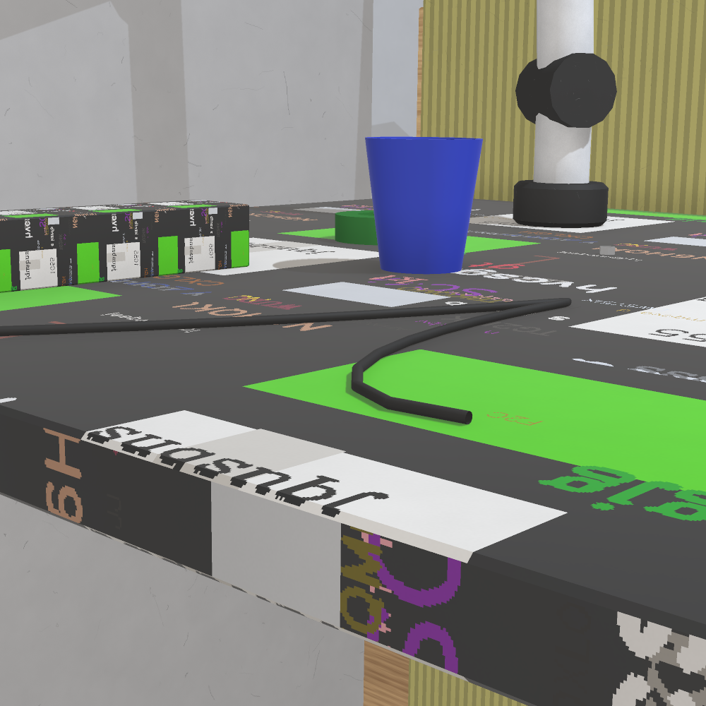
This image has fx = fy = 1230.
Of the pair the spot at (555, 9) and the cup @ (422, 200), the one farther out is the spot at (555, 9).
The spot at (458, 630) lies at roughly 0.266 m from the camera.
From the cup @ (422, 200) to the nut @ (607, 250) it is 0.174 m.
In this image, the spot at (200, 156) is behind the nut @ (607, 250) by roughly 0.426 m.
